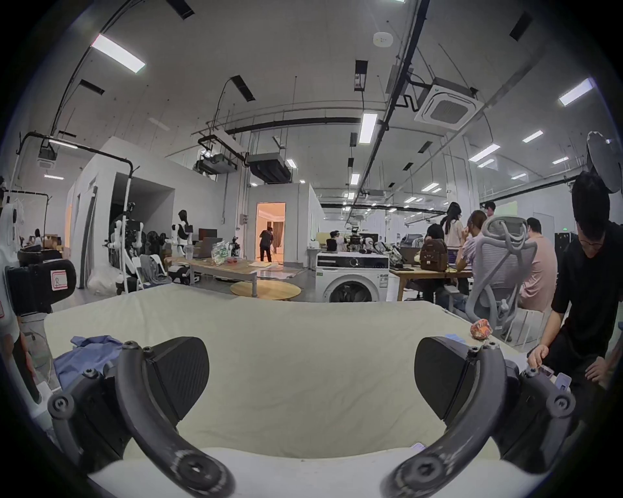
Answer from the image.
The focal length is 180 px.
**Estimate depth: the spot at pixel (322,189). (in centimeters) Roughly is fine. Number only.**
826

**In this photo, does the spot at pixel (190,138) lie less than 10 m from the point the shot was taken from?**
Yes

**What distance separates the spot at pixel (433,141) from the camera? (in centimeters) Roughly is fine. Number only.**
531

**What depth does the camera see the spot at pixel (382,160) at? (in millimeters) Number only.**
7496

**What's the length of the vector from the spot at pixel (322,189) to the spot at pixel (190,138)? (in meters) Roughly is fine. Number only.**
6.08

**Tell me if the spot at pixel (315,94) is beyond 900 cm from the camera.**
No

